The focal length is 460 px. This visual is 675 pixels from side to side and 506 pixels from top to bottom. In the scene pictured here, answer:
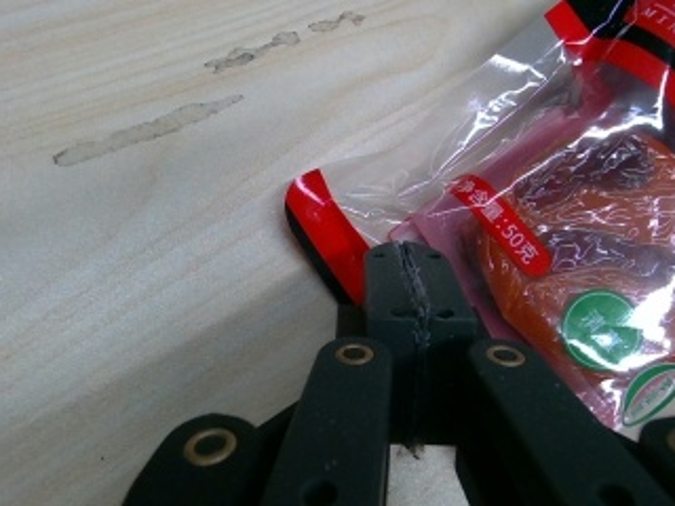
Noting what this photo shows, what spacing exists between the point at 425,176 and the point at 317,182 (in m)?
0.03

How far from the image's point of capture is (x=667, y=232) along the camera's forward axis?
0.09m

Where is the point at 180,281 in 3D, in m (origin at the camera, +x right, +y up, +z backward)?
(-0.036, -0.007, -0.106)

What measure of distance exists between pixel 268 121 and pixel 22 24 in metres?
0.07

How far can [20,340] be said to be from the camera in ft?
0.32

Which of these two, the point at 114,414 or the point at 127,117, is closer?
the point at 114,414

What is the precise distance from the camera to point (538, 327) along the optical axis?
89 mm

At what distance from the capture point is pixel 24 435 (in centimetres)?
9.1

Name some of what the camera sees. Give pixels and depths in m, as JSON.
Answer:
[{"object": "table", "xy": [104, 262], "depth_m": 0.105}, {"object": "snack packet", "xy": [598, 222], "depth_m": 0.092}]

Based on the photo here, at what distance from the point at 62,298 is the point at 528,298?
3.85 inches

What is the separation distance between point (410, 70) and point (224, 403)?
10.8 cm

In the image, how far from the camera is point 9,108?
0.367 ft

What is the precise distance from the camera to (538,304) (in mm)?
89

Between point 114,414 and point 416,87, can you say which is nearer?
point 114,414

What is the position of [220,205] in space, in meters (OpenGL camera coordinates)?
(-0.029, 0.012, -0.114)

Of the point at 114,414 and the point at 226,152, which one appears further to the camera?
the point at 226,152

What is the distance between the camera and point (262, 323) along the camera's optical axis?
10.7 cm

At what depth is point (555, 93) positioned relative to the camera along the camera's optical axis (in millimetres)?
109
